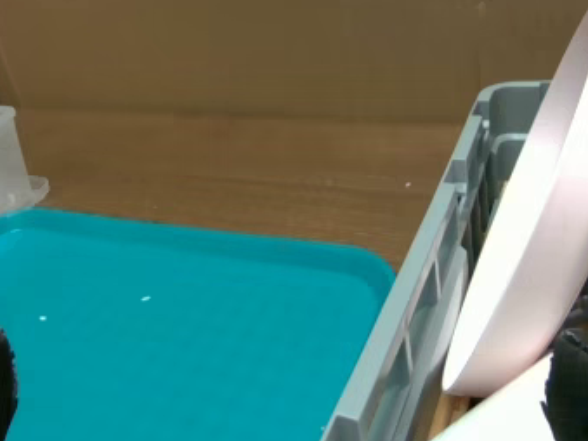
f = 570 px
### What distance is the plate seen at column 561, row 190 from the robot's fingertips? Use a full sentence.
Measured at the fingertips, my distance to the plate seen at column 561, row 190 is 0.115 metres.

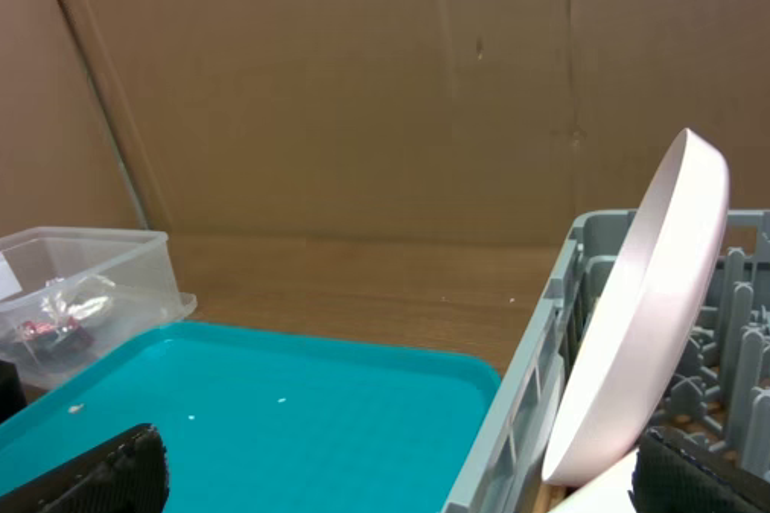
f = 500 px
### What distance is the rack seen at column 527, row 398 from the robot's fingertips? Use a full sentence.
Measured at the fingertips, my distance to the rack seen at column 527, row 398 is 0.178 metres.

